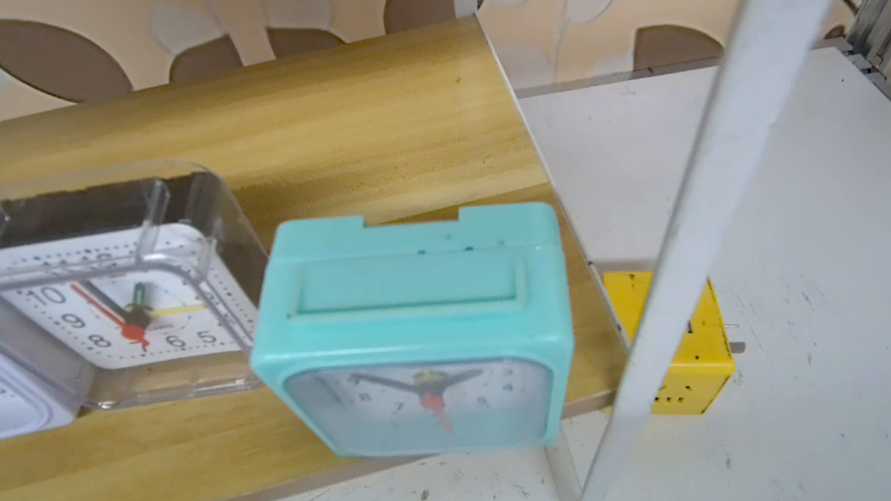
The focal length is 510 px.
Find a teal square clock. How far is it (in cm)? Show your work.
Pixel: (413, 330)
Endpoints: (255, 343), (571, 322)
Span in the image = sqrt((571 - 255)^2 + (343 - 322)^2) = 317 px
Real span ≈ 6.3 cm
Distance from the camera = focal length * real span / span in the image = 510 * 6.3 / 317 = 10.1 cm
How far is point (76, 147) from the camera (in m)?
0.237
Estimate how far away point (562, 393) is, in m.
0.115
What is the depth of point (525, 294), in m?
0.102
